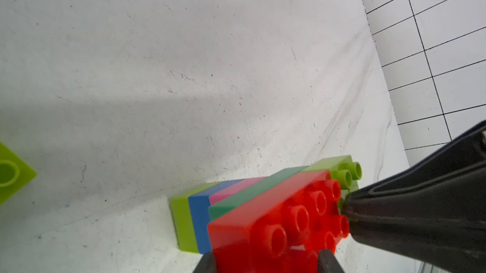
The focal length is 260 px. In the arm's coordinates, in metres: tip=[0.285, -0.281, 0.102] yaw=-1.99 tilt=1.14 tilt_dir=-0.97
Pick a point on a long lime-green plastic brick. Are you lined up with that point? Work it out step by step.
Long lime-green plastic brick: pixel (178, 201)
Going straight down, the gripper lands at: (262, 261)
Error right in the picture: about 0.009 m (as if seen from straight overhead; perspective puts the point's pixel left of the landing spot)
Error up in the picture: about 0.026 m
Picture right, in the arm's axes = (cos(yaw), sin(yaw)) = (cos(-1.99), sin(-1.99)) = (-0.407, -0.913)
Picture up, in the arm's axes = (-sin(yaw), cos(yaw)) = (0.913, -0.407)
Move = error right * picture right + error up * picture up = 0.009 * (-0.407, -0.913) + 0.026 * (0.913, -0.407) = (0.020, -0.019) m
Target = tip + move = (0.285, -0.281) + (0.020, -0.019) = (0.305, -0.300) m
Length of the move = sqrt(0.020^2 + (-0.019)^2) = 0.028 m
Lined up (within 0.02 m)? 0.028 >= 0.02, so no
